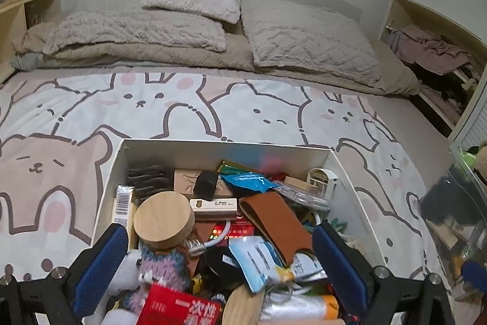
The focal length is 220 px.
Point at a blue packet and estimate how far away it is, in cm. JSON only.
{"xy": [251, 181], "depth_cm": 27.5}
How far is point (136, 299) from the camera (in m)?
0.167
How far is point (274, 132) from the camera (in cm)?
51.1
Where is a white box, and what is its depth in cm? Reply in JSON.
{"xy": [135, 153], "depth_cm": 27.6}
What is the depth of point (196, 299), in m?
0.151
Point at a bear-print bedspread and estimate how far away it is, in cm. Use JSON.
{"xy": [53, 133], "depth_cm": 39.8}
